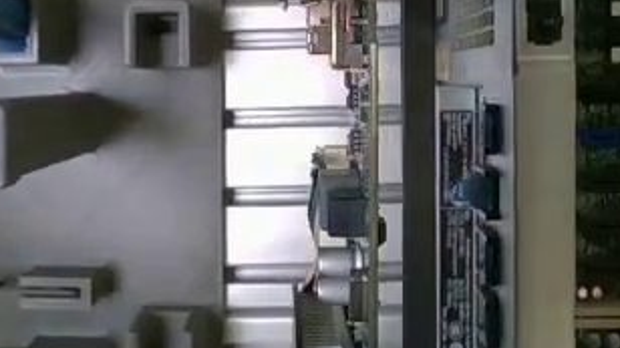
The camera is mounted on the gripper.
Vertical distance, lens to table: 39.3 cm
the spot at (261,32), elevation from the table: 0.0 cm
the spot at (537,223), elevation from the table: 17.0 cm
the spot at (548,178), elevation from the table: 17.0 cm
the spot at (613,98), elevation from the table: 1.7 cm
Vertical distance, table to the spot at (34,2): 4.5 cm
